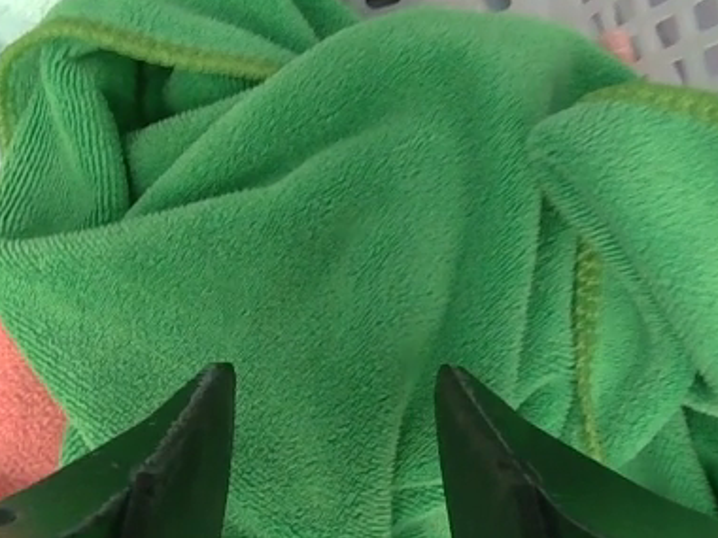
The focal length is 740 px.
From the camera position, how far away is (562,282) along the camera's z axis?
15.6 centimetres

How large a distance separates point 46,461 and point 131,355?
0.045 meters

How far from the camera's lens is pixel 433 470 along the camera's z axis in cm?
15.8

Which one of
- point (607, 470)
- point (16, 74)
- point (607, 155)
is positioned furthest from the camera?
point (16, 74)

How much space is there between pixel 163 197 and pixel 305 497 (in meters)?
0.069

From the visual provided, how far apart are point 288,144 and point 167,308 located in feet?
0.137

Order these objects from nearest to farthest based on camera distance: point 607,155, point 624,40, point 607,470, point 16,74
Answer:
point 607,470, point 607,155, point 16,74, point 624,40

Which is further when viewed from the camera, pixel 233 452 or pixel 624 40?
pixel 624 40

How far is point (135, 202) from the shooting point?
6.91 inches

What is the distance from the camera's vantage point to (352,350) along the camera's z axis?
14.9 centimetres

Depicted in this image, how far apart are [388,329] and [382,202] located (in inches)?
1.00

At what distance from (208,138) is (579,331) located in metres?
0.087

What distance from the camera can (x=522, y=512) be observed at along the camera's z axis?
8.3 centimetres

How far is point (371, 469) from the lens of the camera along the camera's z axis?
0.151m

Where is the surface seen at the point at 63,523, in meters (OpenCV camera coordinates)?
(-0.029, 0.025, 0.072)

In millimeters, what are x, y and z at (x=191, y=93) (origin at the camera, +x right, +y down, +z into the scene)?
(-39, -41, 173)

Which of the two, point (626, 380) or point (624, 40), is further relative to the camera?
point (624, 40)

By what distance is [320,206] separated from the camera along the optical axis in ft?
0.482

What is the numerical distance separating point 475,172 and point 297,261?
4.0 cm

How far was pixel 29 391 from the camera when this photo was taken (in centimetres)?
17.6

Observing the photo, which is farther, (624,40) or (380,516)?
(624,40)

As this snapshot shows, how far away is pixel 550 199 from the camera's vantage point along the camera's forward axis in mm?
149

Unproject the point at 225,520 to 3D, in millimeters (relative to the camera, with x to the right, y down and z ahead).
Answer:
(-27, 52, 150)
